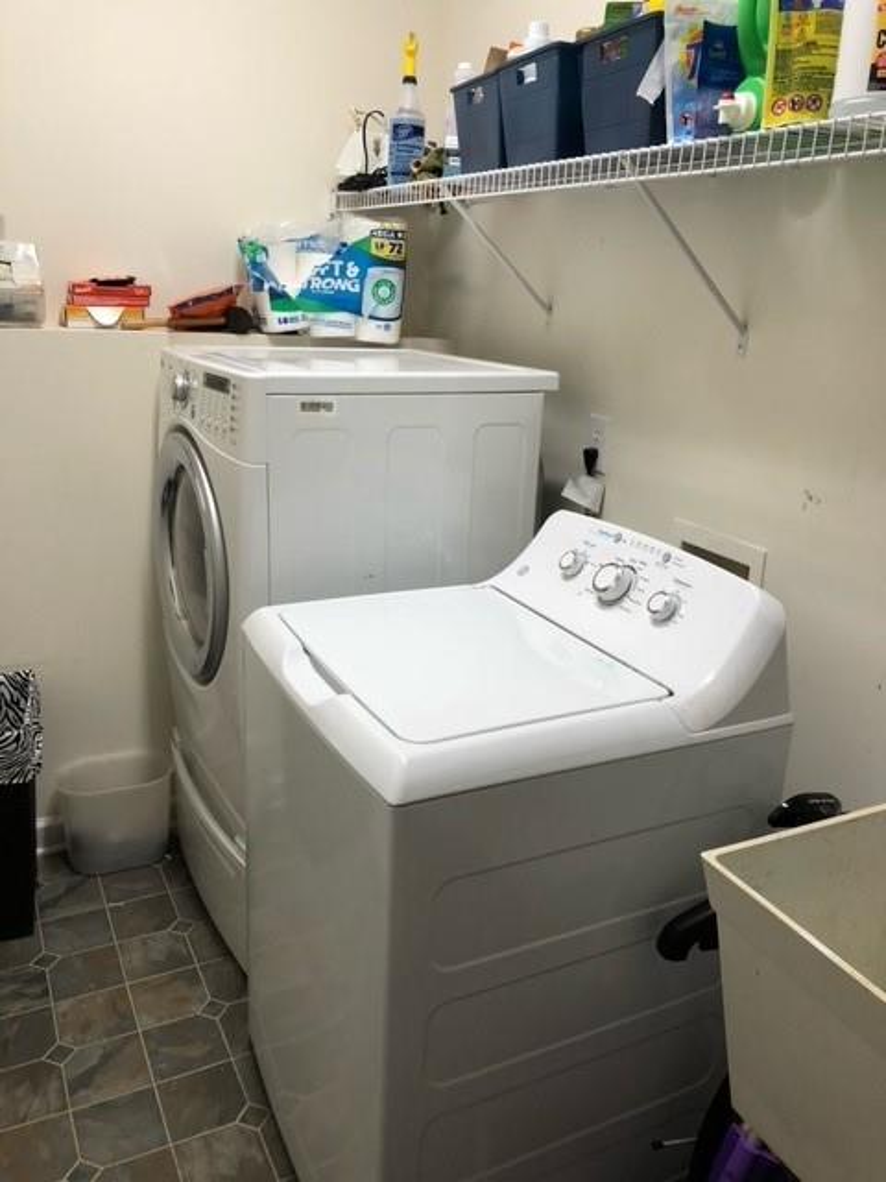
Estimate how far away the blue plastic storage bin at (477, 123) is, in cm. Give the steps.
Endpoints: (475, 77), (484, 172)
True span: about 18.1 cm
Span in the image = sqrt((484 - 475)^2 + (172 - 77)^2) = 95 px
Focal length: about 960 px
Depth = focal length * true span / span in the image = 960 * 18.1 / 95 = 182.9 cm
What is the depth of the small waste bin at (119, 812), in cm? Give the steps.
Endpoints: (111, 754), (111, 873)
True span: about 27.7 cm
Span in the image = 873 - 754 = 119 px
Depth = focal length * true span / span in the image = 960 * 27.7 / 119 = 223.5 cm
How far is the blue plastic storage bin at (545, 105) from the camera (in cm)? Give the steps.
Endpoints: (541, 47), (541, 164)
True span: about 19.7 cm
Span in the image = 164 - 47 = 117 px
Depth = focal length * true span / span in the image = 960 * 19.7 / 117 = 161.6 cm
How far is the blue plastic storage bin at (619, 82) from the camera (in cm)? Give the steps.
Endpoints: (621, 23), (623, 151)
True span: about 19.4 cm
Span in the image = sqrt((623 - 621)^2 + (151 - 23)^2) = 128 px
Depth = focal length * true span / span in the image = 960 * 19.4 / 128 = 145.5 cm
